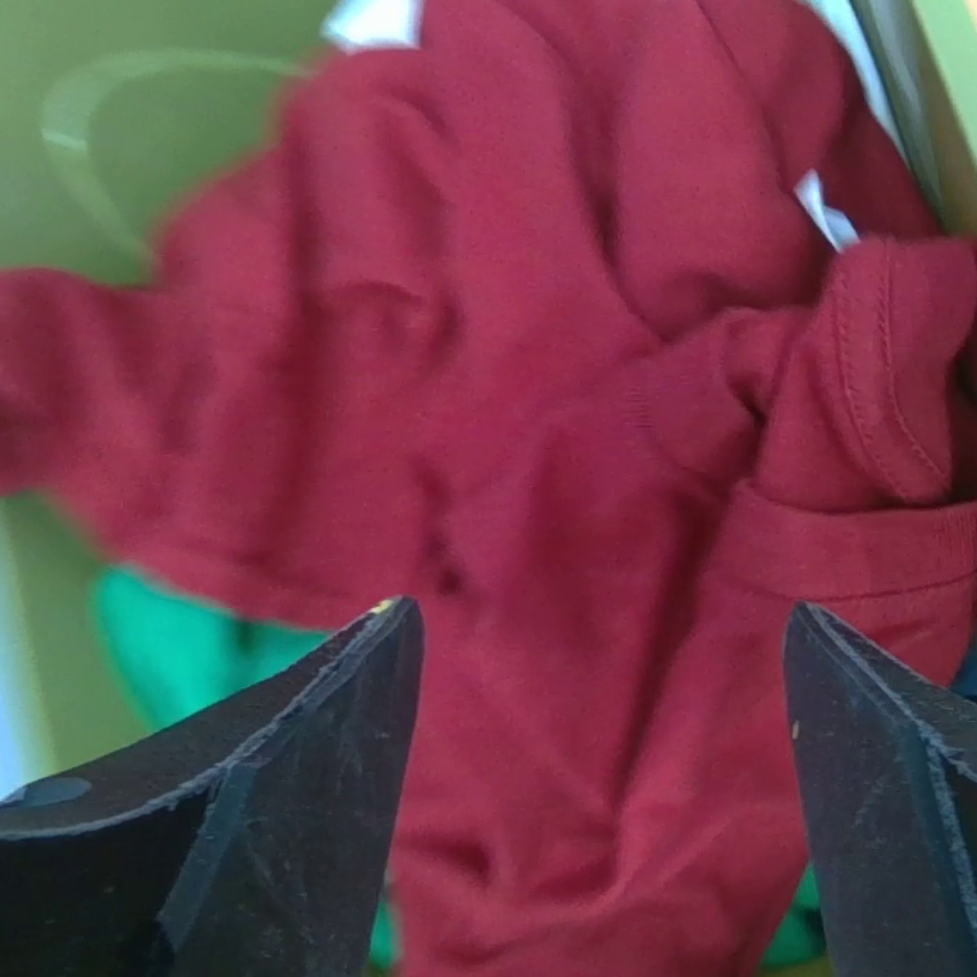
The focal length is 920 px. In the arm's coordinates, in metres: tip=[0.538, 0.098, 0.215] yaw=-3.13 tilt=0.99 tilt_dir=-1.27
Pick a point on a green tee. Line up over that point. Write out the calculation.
Green tee: pixel (192, 644)
Going straight down, the gripper lands at: (715, 616)
Gap right in the picture ~ -0.144 m
Gap up in the picture ~ -0.011 m
Picture right, in the arm's axes = (cos(yaw), sin(yaw)) = (cos(-3.13), sin(-3.13)) = (-1.000, -0.012)
Picture up, in the arm's axes = (-sin(yaw), cos(yaw)) = (0.012, -1.000)
Move = gap right * picture right + gap up * picture up = -0.144 * (-1.000, -0.012) + (-0.011) * (0.012, -1.000) = (0.144, 0.013) m
New position = tip + move = (0.538, 0.098) + (0.144, 0.013) = (0.682, 0.111) m
Length of the move = sqrt(0.144**2 + 0.013**2) = 0.145 m
Lined up before moving (within 0.02 m)? 0.145 >= 0.02, so no
